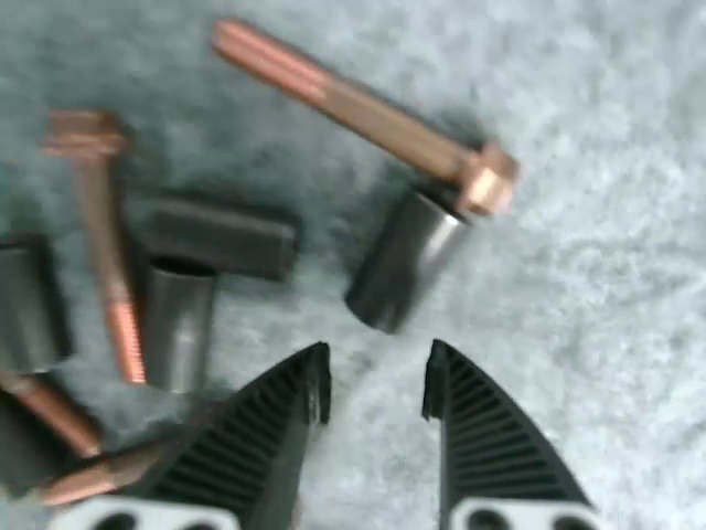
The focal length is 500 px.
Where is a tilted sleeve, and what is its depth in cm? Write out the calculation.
Pixel: (402, 261)
Edge pixels: (375, 240), (434, 282)
Apparent size = sqrt((434 - 375)^2 + (282 - 240)^2) = 72 px
Actual size: about 1.8 cm
Distance from the camera = focal length * actual size / apparent size = 500 * 1.8 / 72 = 12.5 cm
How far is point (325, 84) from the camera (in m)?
0.11
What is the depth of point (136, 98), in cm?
12.2
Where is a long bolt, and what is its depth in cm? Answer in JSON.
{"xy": [364, 110], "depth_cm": 11.3}
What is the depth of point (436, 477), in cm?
14.9
